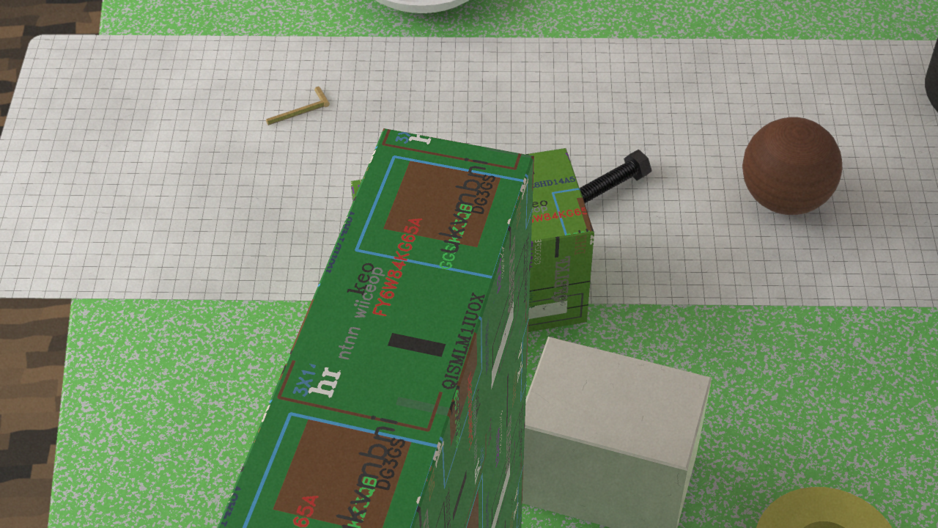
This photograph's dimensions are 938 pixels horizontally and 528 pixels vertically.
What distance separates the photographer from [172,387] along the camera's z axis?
0.811 metres

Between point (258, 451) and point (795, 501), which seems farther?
point (795, 501)

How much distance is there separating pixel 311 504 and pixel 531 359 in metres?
0.392

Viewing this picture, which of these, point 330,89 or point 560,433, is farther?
point 330,89

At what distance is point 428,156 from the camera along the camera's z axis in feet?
1.719

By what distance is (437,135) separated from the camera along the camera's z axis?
36.51 inches

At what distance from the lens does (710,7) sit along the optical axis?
1.000 metres

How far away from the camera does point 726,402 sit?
801 millimetres

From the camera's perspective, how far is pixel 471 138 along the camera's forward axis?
92.6 cm

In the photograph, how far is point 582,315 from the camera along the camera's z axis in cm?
82.9

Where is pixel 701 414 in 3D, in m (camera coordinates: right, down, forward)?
(0.110, 0.071, 0.711)

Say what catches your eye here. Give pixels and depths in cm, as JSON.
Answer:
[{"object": "hex key", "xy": [301, 109], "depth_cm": 93.7}, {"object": "block", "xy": [610, 436], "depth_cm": 70.3}]

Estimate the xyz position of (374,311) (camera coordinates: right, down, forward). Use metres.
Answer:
(-0.030, 0.015, 0.481)

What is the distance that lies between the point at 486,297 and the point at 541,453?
0.822ft

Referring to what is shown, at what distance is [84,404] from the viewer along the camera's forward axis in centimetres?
80.4

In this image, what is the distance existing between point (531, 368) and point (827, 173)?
0.664ft

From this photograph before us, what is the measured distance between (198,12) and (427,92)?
173mm
